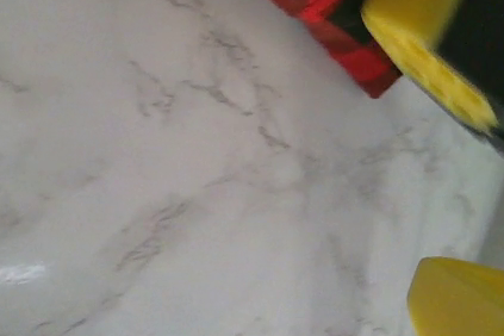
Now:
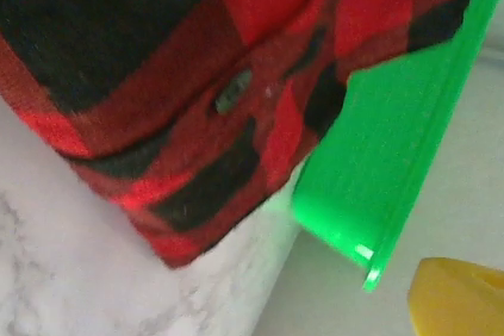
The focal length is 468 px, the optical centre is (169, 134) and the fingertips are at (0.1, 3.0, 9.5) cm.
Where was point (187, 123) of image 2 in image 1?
out of view
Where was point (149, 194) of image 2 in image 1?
[322, 4]
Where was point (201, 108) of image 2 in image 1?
out of view
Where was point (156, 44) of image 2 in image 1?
out of view
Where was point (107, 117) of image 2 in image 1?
out of view
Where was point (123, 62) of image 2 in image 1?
out of view
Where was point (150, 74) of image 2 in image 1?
out of view
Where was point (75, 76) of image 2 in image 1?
out of view
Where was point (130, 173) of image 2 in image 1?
out of view
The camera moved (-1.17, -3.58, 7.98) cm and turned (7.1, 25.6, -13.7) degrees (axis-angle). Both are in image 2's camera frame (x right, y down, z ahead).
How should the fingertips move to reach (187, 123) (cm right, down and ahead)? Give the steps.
In image 1: out of view, so can't triangulate
Estimated depth ≈ 10.0 cm
Right of the camera = (x − centre x) × depth / focal length = (187 − 169) × 10.0 / 468 = 0.4 cm
Down from the camera = (y − centre y) × depth / focal length = (123 − 134) × 10.0 / 468 = -0.2 cm
From the fingertips = (right, down, depth) − fingertips = (0.4, -0.2, 10.0) − (0.1, 3.0, 9.5) = (0.3, -3.2, 0.5) cm
Between the fingers? no
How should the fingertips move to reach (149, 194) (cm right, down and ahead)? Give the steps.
In image 1: (322, 4)
Lens distortion: small
Corrected for the turn = (322, 4) rotated by (-7.1, -25.6, 13.7) degrees = (126, 83)
Disparity in y = 83 − 194 = -111 px
Pixels from centre = 83 − 134 = -51 px
Depth = (focal length × move down − pixels from centre × move ahead) / disparity = (468 × (-3.58) − (-51) × 7.98) / (-111) = (-1675.44 − (-406.98)) / (-111) = -1268.46 / (-111) = 11.4 cm
Right of the camera = (x − centre x) × depth / focal length = (149 − 169) × 11.4 / 468 = -0.5 cm
Down from the camera = (y − centre y) × depth / focal length = (194 − 134) × 11.4 / 468 = 1.5 cm
From the fingertips = (right, down, depth) − fingertips = (-0.5, 1.5, 11.4) − (0.1, 3.0, 9.5) = (-0.6, -1.5, 1.9) cm
Between the fingers? no
